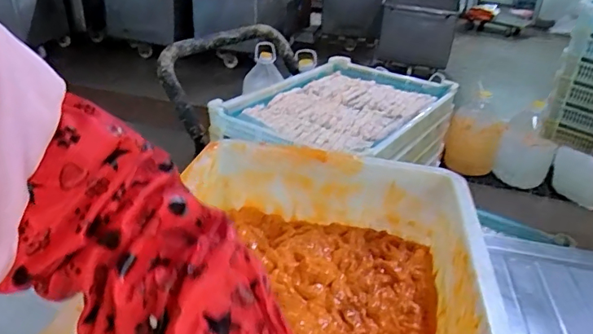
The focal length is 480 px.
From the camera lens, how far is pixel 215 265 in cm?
26.7

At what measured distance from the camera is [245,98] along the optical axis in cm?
120.0

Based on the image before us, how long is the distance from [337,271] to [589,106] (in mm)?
927

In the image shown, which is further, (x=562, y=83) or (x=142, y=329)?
(x=562, y=83)

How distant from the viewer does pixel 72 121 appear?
28.6 cm

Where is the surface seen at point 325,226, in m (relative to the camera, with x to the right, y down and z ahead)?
(0.045, 0.091, 0.740)

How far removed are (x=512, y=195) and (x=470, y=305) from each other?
8.033ft

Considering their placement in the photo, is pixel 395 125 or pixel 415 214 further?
pixel 395 125

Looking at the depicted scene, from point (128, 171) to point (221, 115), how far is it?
0.722m

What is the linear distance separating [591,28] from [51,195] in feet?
4.269

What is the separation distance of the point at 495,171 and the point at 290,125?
197.5 centimetres

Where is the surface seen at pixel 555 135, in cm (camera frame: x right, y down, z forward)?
(70.1, -8.5, 129.1)

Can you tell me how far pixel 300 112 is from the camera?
3.783ft

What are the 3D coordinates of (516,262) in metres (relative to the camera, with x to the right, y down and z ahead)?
(0.357, 0.156, 0.778)

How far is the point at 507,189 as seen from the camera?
2.720 meters

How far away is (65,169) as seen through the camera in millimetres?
277

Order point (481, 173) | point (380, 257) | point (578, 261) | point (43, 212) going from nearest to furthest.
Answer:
1. point (43, 212)
2. point (380, 257)
3. point (578, 261)
4. point (481, 173)

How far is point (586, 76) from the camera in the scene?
1.199m

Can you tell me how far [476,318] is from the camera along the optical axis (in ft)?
1.521

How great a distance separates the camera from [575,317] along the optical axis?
2.196 feet

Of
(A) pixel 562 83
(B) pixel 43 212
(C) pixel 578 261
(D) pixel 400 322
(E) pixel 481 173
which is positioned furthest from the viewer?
(E) pixel 481 173

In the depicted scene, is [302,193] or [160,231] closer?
[160,231]

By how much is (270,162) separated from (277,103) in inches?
18.83
